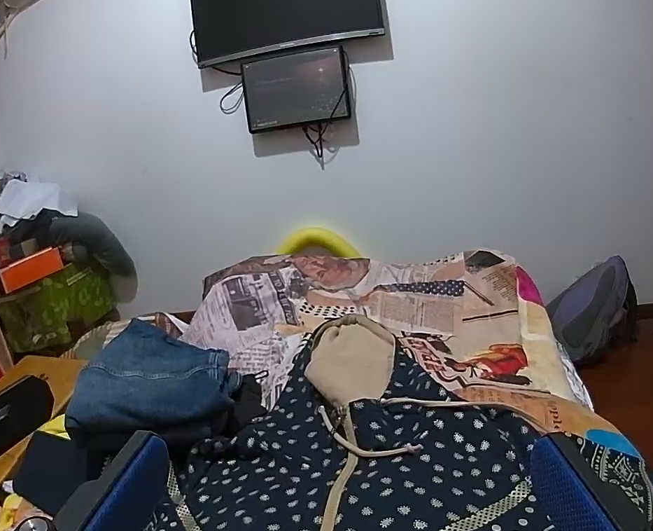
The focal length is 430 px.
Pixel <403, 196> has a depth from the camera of 1.68 m.
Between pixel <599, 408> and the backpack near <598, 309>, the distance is 0.39 m.
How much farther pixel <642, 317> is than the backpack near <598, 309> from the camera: 0.27 m.
